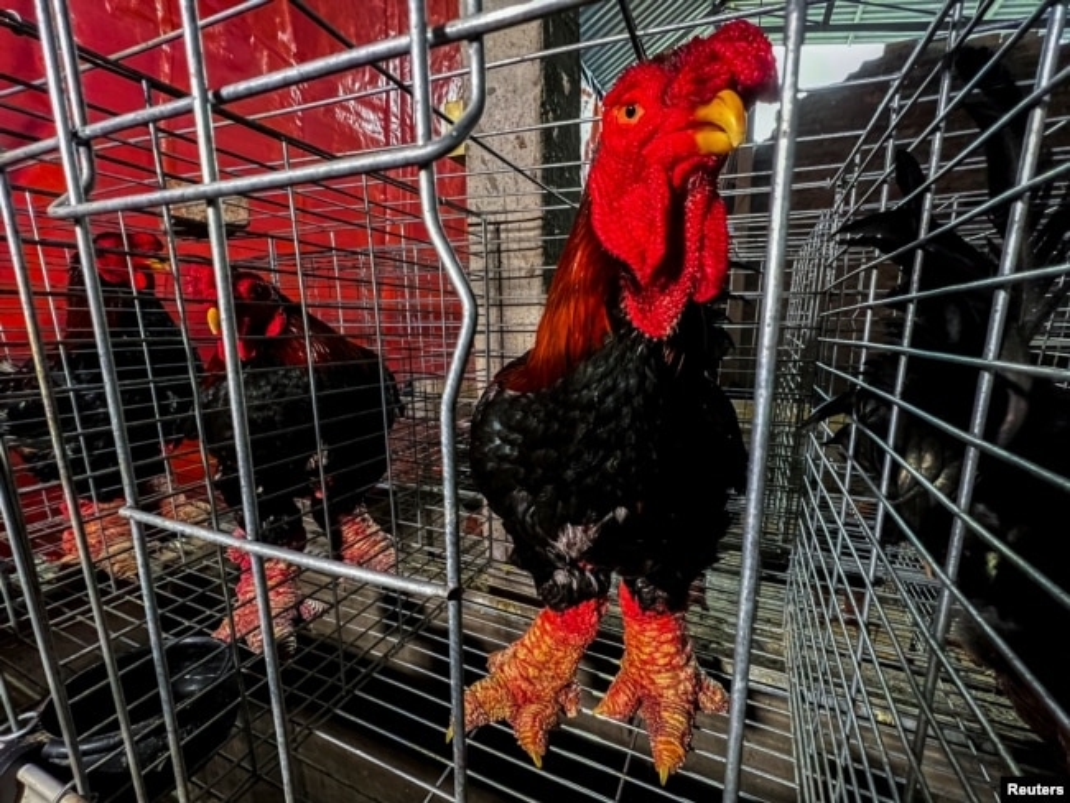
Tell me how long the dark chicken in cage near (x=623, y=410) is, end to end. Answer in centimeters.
58.0cm

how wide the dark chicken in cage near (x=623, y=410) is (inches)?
7.7in

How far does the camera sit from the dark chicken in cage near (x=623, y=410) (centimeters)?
40.0cm

